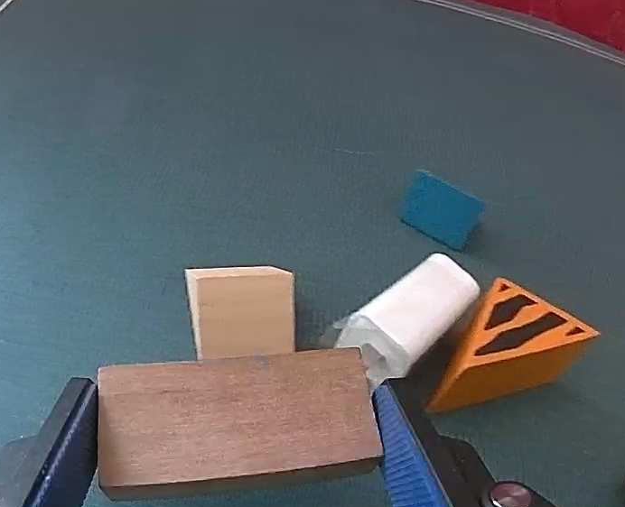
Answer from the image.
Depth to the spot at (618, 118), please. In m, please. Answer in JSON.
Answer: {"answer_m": 0.361}
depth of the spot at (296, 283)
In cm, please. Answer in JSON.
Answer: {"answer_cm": 19.1}
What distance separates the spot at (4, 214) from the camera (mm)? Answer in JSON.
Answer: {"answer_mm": 184}
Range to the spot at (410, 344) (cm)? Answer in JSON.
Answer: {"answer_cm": 14.6}
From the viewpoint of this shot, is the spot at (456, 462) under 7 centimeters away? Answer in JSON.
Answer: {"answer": false}
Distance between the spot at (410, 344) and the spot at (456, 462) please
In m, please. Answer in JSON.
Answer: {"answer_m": 0.059}
